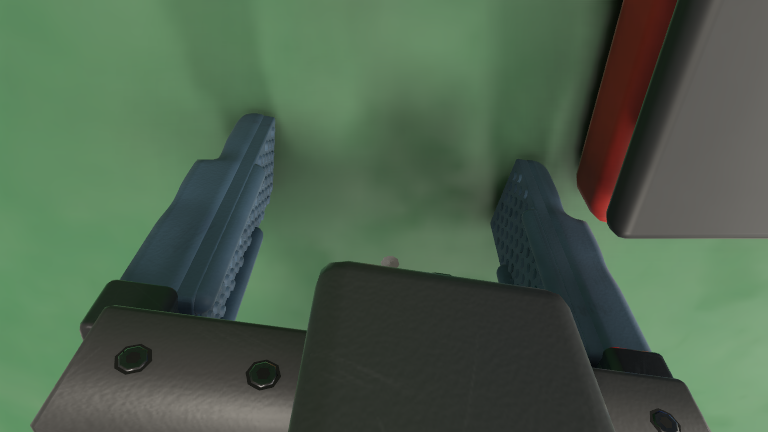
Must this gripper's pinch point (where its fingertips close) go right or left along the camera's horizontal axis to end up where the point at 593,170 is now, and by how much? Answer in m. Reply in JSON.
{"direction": "right", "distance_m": 0.059}

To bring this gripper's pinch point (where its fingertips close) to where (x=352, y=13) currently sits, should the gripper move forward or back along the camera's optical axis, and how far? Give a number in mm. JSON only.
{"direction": "back", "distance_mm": 31}

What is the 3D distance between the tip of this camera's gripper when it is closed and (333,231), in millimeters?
33

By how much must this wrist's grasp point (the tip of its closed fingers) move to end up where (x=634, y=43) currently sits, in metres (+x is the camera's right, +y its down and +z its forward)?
(0.058, -0.027, -0.044)

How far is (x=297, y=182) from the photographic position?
16.1 centimetres

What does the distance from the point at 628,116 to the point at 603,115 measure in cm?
1.2

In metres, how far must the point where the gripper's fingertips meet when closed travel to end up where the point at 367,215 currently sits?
0.020

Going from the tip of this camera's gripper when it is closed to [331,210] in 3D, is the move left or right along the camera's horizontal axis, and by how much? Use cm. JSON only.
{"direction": "left", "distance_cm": 2.1}

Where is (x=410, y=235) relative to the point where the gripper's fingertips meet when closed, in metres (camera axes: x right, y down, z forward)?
(0.008, 0.021, 0.017)

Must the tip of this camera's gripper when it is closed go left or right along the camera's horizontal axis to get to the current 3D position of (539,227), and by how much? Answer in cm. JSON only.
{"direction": "right", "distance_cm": 3.9}

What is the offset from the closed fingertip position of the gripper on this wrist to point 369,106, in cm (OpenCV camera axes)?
(-0.7, -1.9, -1.4)

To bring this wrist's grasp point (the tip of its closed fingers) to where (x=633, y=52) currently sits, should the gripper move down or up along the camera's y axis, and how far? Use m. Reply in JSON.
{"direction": "up", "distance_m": 0.025}

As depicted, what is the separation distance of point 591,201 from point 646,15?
52 mm

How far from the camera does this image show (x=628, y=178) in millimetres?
104

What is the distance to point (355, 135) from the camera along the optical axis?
0.150 metres

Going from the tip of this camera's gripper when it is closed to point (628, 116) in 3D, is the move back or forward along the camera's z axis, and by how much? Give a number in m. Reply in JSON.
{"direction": "back", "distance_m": 0.038}

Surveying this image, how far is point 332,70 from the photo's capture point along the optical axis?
0.137 metres

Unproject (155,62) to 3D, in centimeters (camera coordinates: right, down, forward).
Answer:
(-6.6, -4.4, 13.7)

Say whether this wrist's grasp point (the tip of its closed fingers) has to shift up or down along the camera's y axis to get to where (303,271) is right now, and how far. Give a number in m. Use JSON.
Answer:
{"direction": "down", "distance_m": 0.036}
